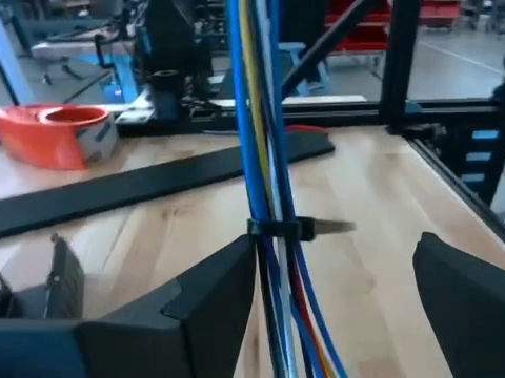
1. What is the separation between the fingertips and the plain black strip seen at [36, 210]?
36.0 centimeters
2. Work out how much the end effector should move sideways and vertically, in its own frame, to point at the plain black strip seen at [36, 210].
left 27.8 centimeters; down 7.8 centimeters
